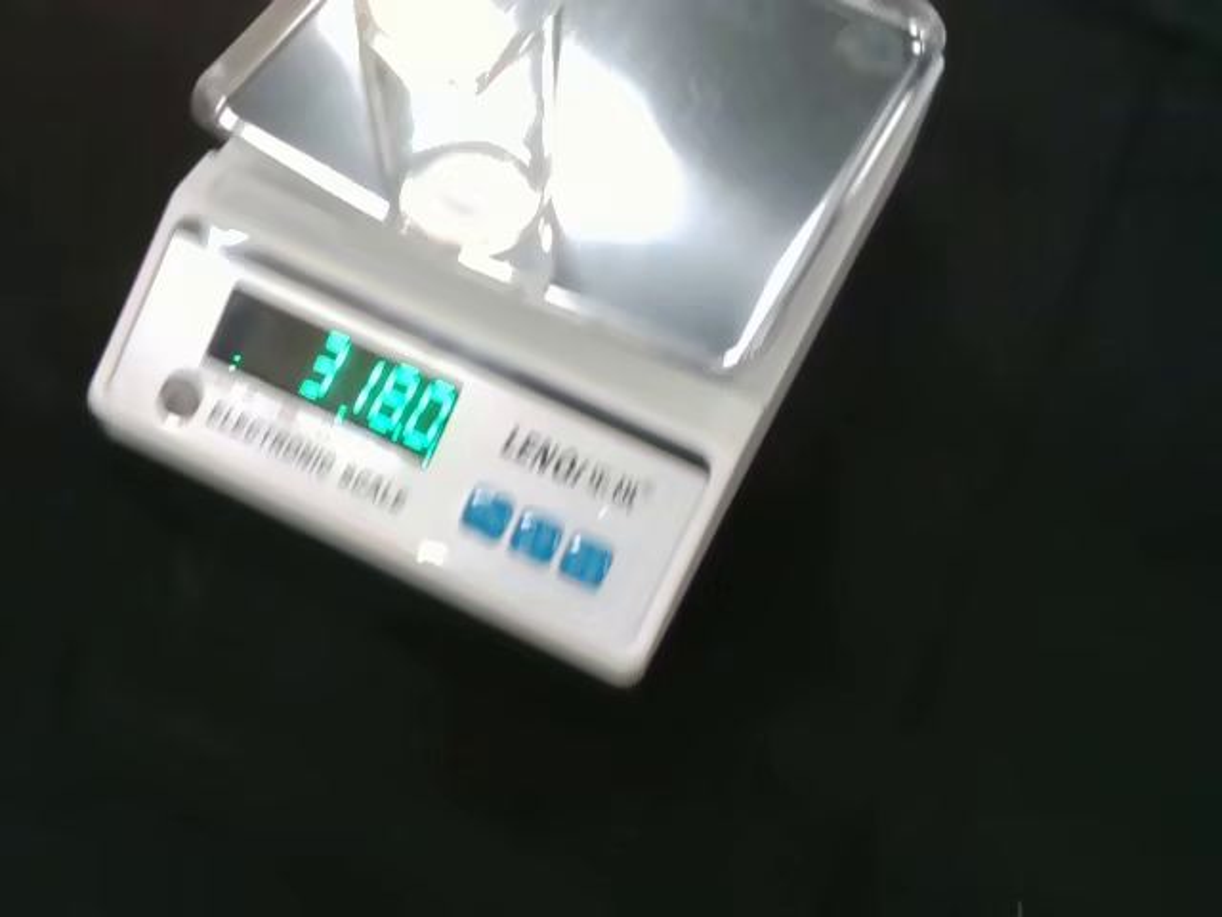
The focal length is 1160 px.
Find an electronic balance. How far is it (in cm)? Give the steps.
Location: (516, 327)
Opposite edges: (210, 65), (800, 358)
Apparent size = √((800 - 210)² + (358 - 65)²) = 659 px
Physical size ≈ 19.3 cm
Distance = focal length · physical size / apparent size = 1160 · 19.3 / 659 = 34.0 cm
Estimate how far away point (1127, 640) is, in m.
0.37
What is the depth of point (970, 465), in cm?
39.5
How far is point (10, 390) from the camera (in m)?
0.38
